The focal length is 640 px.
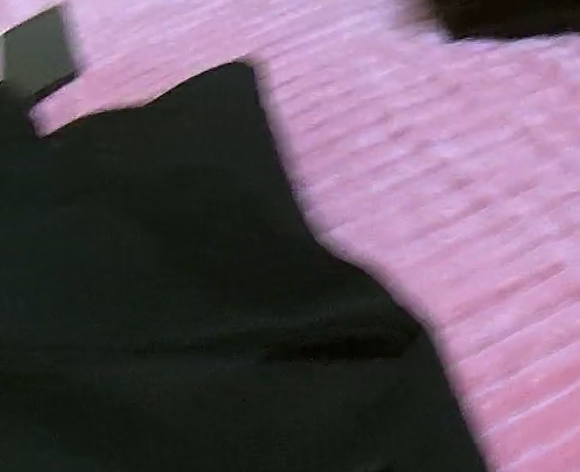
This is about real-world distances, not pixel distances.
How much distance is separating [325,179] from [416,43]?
0.141m

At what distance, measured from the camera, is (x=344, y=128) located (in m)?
0.376

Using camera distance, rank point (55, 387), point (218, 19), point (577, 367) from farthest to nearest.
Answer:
point (218, 19) > point (55, 387) > point (577, 367)

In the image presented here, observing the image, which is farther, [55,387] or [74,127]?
[74,127]

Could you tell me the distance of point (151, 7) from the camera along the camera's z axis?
1.807 feet

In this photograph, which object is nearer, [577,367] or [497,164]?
[577,367]

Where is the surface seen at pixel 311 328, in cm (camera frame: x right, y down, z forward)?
(0.9, 4.1, 27.9)

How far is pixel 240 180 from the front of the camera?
1.144 ft

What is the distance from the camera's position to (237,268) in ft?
1.021

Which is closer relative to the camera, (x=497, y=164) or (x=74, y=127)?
(x=497, y=164)

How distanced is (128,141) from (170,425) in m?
0.212

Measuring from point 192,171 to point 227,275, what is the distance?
0.085 meters

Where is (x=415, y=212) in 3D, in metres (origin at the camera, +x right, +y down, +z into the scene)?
(0.064, -0.013, 0.322)

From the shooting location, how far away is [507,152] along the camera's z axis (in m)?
0.336

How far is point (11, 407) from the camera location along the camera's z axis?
11.63 inches

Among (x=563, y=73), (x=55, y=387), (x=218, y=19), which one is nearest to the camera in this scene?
(x=55, y=387)

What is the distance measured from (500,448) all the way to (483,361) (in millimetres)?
41

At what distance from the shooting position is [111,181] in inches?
15.28

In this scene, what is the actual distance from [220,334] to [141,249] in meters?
0.080

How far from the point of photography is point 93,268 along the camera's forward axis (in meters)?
0.342

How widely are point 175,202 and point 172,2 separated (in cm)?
27.4

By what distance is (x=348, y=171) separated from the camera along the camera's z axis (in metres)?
0.352

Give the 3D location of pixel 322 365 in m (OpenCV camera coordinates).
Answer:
(0.014, 0.055, 0.268)
